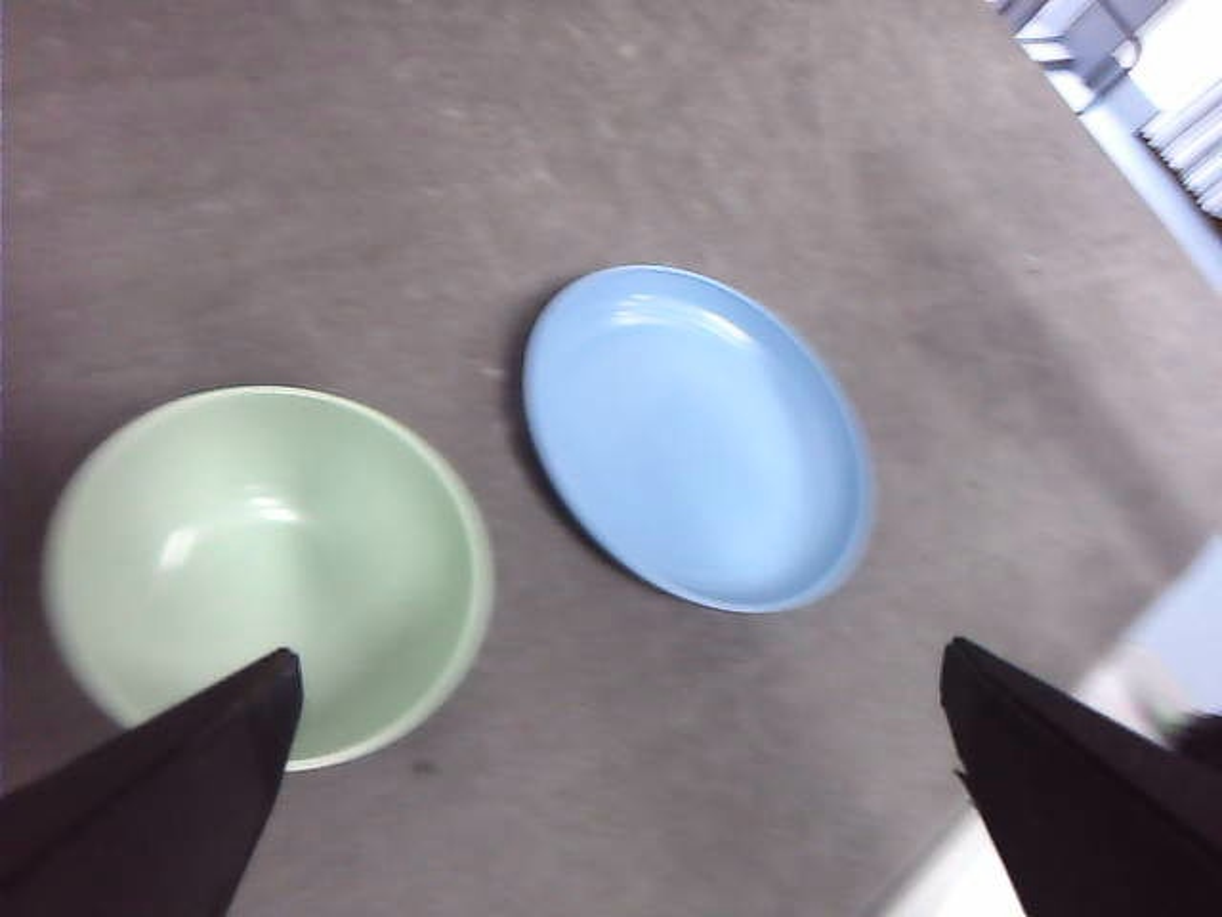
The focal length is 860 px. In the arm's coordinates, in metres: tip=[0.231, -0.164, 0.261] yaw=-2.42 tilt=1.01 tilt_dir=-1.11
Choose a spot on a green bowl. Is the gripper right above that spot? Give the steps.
Green bowl: at (243, 524)
Where the gripper would land: (362, 901)
Gap right in the picture ≈ -0.071 m
Gap up in the picture ≈ 0.133 m
Picture right, in the arm's axes = (cos(yaw), sin(yaw)) = (cos(-2.42), sin(-2.42)) = (-0.751, -0.661)
Picture up, in the arm's axes = (-sin(yaw), cos(yaw)) = (0.661, -0.751)
Move = gap right × picture right + gap up × picture up = -0.071 × (-0.751, -0.661) + 0.133 × (0.661, -0.751) = (0.141, -0.053) m
Goal = tip + move = (0.231, -0.164) + (0.141, -0.053) = (0.372, -0.217) m
Length of the move = √(0.141² + (-0.053)²) = 0.151 m
Lined up (within 0.02 m)? 0.151 ≥ 0.02, so no
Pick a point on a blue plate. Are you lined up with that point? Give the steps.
Blue plate: at (694, 434)
Where the gripper would land: (362, 901)
Gap right in the picture ≈ 0.135 m
Gap up in the picture ≈ 0.233 m
Picture right, in the arm's axes = (cos(yaw), sin(yaw)) = (cos(-2.42), sin(-2.42)) = (-0.751, -0.661)
Picture up, in the arm's axes = (-sin(yaw), cos(yaw)) = (0.661, -0.751)
Move = gap right × picture right + gap up × picture up = 0.135 × (-0.751, -0.661) + 0.233 × (0.661, -0.751) = (0.053, -0.264) m
Goal = tip + move = (0.231, -0.164) + (0.053, -0.264) = (0.284, -0.428) m
Length of the move = √(0.053² + (-0.264)²) = 0.269 m
Lined up (within 0.02 m)? 0.269 ≥ 0.02, so no
